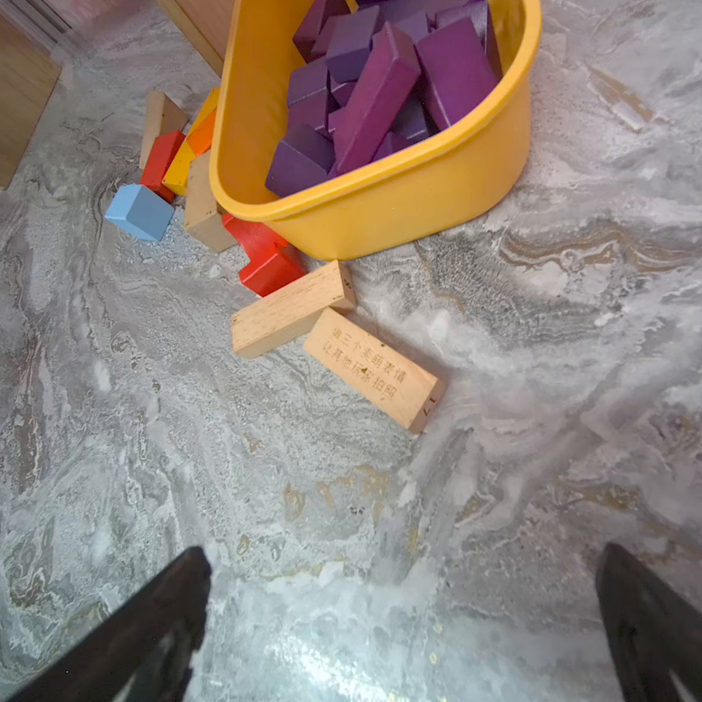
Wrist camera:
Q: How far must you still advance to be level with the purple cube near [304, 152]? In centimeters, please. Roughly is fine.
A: 17 cm from the fingertips.
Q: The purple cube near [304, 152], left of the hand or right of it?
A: Left!
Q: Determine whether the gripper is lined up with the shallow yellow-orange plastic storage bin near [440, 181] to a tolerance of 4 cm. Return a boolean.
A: False
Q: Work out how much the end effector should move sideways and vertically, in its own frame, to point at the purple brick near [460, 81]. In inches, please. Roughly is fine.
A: You'd move 1 in to the right and 4 in up.
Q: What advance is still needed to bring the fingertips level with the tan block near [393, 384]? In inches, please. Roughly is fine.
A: It's 4 in.
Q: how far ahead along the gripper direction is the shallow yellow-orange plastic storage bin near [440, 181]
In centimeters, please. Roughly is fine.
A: About 12 cm, forward only.
